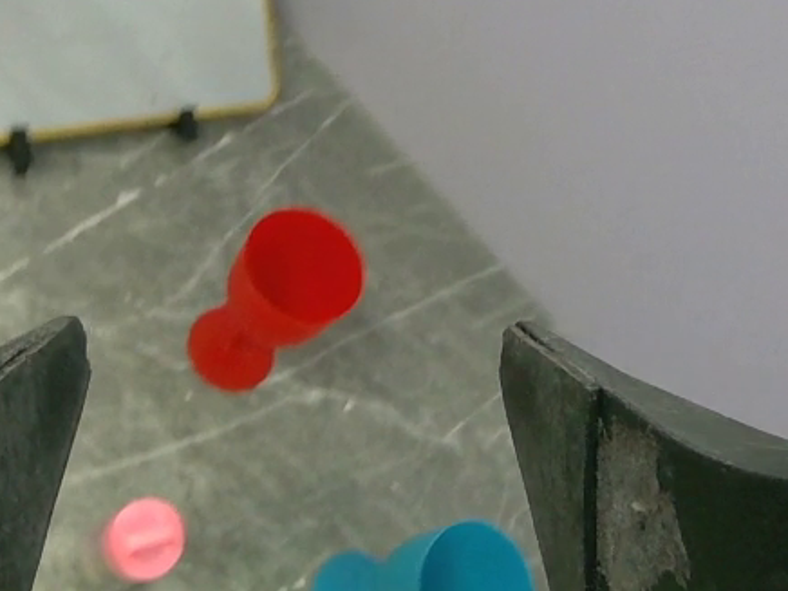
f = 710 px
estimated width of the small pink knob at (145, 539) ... 1.7 inches
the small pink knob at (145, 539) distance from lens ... 15.0 inches
